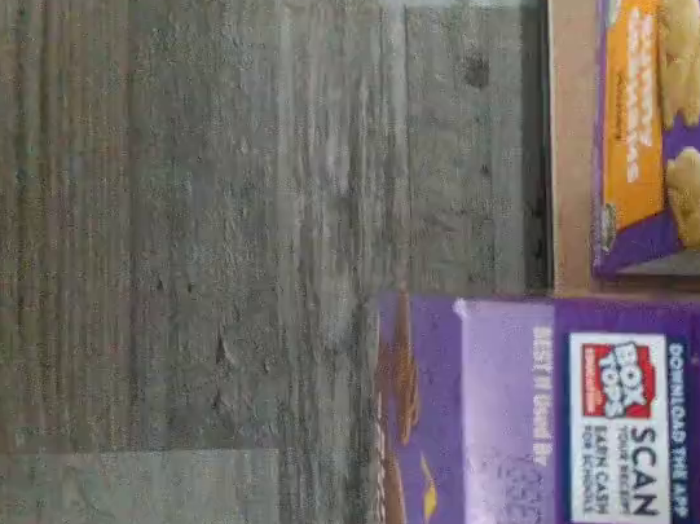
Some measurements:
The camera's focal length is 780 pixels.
In this photo, of the shelf board at (569,126) and the surface at (480,105), the more distant one is the surface at (480,105).
The additional distance from the camera to the surface at (34,22), beyond the surface at (651,223), is 5.8 in.
From the viewpoint of this photo, the surface at (413,10) is 17.9 in away.
The surface at (267,234) has a depth from the camera of 17.2 in.
The camera sees the surface at (541,277) at a depth of 17.2 in.
The 3D distance between the shelf board at (569,126) and the surface at (413,10) comes to 5.1 in.
The depth of the surface at (180,360) is 16.9 in.
